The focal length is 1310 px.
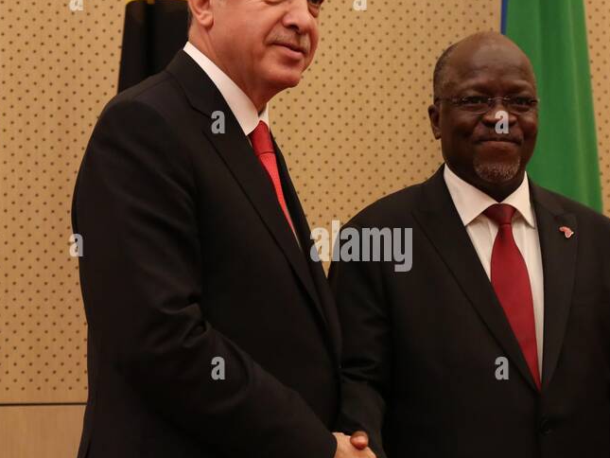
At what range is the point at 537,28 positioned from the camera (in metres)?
3.90

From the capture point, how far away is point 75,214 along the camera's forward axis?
7.04 feet

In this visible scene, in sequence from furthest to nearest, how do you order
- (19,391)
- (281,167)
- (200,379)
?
1. (19,391)
2. (281,167)
3. (200,379)

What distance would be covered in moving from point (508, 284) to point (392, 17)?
180 centimetres

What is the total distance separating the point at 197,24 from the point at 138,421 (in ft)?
2.34

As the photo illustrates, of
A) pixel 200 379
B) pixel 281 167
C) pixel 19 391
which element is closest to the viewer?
pixel 200 379

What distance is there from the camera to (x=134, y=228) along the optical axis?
79.7 inches

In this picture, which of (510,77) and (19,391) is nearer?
(510,77)

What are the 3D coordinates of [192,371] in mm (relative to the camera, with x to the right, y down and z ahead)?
(-167, 212, 1950)

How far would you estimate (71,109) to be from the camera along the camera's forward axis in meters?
3.97

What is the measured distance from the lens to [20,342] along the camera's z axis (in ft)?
12.8

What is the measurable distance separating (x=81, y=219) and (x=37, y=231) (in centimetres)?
187

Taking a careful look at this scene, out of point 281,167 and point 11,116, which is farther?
point 11,116

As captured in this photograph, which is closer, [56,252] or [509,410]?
[509,410]

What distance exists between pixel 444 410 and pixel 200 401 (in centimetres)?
63

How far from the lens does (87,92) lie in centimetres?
398

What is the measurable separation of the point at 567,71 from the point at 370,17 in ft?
2.18

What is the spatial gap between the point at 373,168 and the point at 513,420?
5.96 ft

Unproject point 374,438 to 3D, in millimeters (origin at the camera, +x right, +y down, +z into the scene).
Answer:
(118, 354, 2202)

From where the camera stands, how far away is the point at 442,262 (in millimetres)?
2530

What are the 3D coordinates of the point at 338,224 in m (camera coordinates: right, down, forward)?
(0.10, -0.01, 4.09)

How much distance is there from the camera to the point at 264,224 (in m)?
2.14

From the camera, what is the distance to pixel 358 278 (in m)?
2.53
